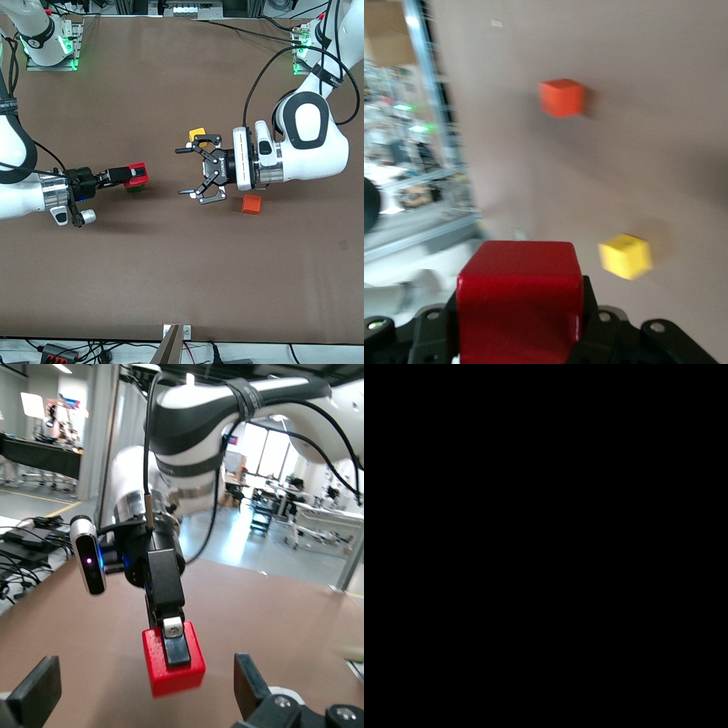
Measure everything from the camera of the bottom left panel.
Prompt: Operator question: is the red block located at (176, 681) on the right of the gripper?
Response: yes

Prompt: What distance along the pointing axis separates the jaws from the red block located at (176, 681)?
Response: 5.2 inches

